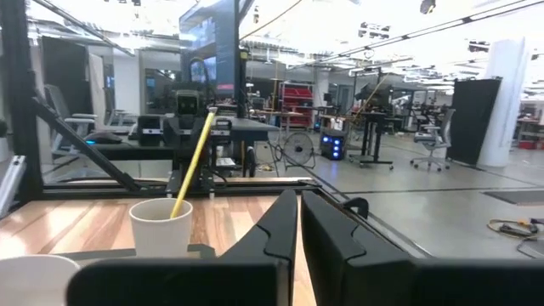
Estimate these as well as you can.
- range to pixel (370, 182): 155.7 inches
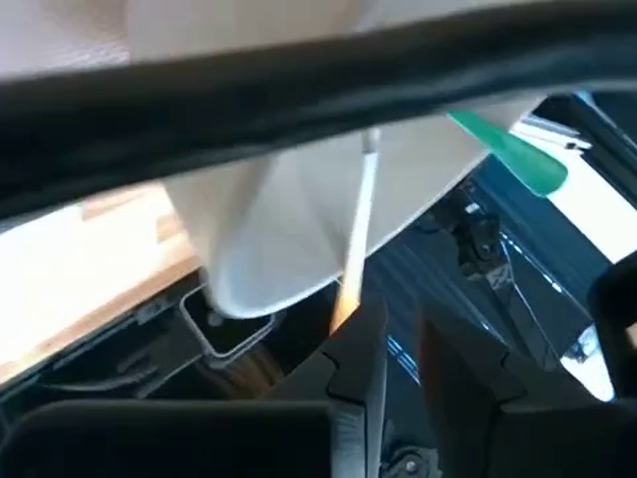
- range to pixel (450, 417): 3.0 inches
